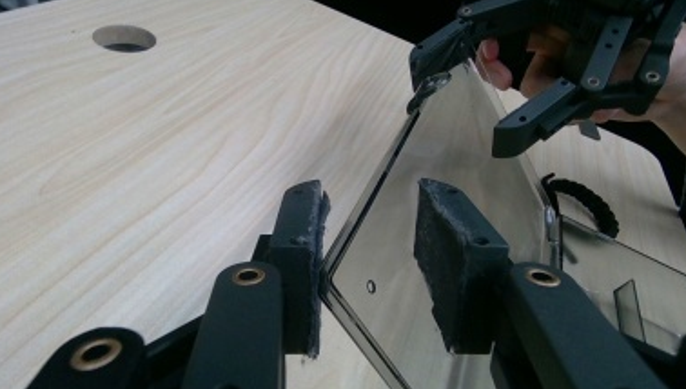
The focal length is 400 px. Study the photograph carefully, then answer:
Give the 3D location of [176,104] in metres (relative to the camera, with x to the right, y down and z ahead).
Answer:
(-0.126, -0.068, 0.294)

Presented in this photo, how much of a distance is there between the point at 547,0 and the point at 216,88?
0.792 ft

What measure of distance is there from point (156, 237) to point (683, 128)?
0.355 m

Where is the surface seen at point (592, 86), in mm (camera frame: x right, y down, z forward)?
(117, -51, 185)

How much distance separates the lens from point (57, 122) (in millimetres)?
251

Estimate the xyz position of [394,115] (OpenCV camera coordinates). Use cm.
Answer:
(4.7, -7.3, 36.3)

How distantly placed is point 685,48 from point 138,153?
0.332 meters

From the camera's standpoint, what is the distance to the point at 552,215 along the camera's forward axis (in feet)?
1.010

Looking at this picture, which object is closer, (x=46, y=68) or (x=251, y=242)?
(x=251, y=242)

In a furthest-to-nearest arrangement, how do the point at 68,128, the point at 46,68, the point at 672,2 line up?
the point at 46,68 → the point at 68,128 → the point at 672,2

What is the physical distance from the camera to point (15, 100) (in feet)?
0.835

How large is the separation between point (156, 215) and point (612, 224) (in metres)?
0.334

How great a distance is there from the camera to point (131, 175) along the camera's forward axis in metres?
0.238

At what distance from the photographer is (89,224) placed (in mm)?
208

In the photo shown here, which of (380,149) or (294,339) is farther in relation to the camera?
(380,149)

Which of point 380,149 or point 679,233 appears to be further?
point 679,233

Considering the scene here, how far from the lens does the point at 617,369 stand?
5.0cm

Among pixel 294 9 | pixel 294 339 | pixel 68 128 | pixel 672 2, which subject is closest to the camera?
pixel 294 339

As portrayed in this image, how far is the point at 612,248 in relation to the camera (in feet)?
1.005

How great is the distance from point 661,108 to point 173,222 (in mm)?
321

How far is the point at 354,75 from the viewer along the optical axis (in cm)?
39.5

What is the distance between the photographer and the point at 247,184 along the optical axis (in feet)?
0.843

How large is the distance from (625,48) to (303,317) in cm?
22.4
